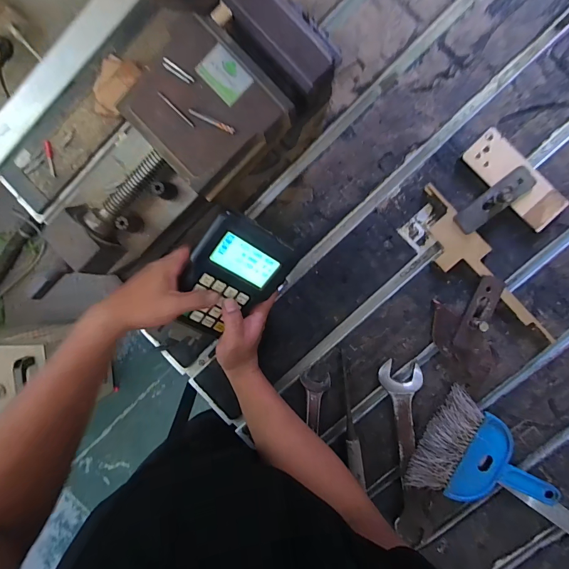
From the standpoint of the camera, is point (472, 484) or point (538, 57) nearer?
point (538, 57)

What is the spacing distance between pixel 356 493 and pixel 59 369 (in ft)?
1.089

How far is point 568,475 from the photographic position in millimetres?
471

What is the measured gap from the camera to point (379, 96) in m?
0.450

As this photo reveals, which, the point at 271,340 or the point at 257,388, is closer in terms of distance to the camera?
the point at 257,388

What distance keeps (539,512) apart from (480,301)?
11.76 inches

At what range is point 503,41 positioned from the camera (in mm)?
425

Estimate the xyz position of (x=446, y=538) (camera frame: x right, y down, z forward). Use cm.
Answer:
(22.3, 35.0, 49.0)

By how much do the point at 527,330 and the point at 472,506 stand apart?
9.92 inches

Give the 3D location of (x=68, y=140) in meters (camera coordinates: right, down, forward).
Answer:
(-0.292, -0.196, 0.481)

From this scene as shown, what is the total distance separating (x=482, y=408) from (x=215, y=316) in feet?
1.229

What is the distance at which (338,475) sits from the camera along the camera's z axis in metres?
0.406

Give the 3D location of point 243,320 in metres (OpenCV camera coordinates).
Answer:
(-0.048, 0.042, 0.419)

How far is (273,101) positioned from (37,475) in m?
0.404

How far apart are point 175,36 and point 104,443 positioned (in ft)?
4.606

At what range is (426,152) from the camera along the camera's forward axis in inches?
17.78

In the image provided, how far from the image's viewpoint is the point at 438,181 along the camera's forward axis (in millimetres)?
451

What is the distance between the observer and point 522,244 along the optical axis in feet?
1.471

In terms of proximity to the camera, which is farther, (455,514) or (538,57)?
(455,514)

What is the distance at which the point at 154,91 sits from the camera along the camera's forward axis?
36.4 cm

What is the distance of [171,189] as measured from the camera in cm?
40.0
